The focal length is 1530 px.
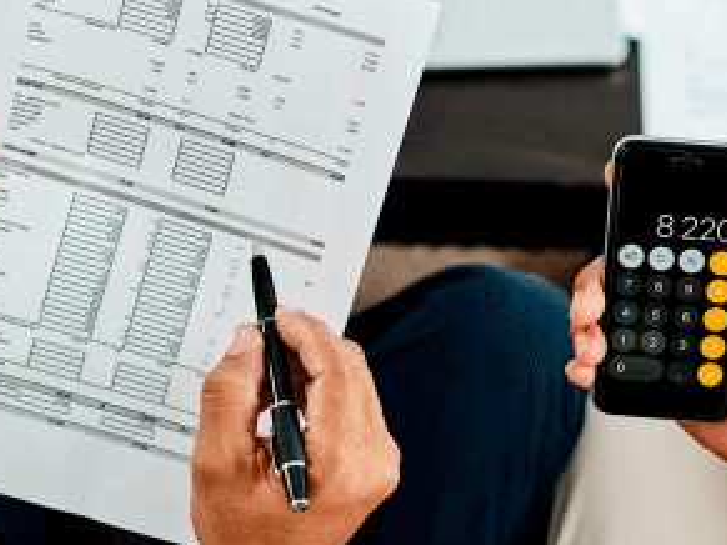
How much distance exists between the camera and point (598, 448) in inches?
40.9

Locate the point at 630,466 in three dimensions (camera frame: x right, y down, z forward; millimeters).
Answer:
(180, 130, 1025)

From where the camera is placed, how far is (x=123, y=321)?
36.2 inches

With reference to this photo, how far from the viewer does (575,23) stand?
108 cm

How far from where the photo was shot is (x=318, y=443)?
30.9 inches

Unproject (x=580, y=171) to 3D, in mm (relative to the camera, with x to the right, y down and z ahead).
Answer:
(151, -70, 1053)

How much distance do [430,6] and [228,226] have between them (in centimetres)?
17

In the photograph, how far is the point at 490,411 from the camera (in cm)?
105

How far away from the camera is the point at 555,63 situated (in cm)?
107

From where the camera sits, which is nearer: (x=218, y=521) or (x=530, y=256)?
(x=218, y=521)

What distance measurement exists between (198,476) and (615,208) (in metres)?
0.27

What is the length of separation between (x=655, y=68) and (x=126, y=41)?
40 centimetres

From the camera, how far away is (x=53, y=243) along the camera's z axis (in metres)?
0.90

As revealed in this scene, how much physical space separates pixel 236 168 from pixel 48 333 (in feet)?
0.50

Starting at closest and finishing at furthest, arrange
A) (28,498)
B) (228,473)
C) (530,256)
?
(228,473) < (28,498) < (530,256)

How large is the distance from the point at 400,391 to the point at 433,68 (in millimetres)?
229

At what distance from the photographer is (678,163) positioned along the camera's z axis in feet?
2.73

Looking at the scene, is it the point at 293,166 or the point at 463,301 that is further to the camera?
the point at 463,301

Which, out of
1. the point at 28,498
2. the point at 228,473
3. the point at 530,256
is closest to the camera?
the point at 228,473

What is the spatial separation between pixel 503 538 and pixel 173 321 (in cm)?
28

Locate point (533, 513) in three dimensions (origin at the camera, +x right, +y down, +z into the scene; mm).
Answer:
(117, 166, 1055)

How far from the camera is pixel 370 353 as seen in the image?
1.11 metres
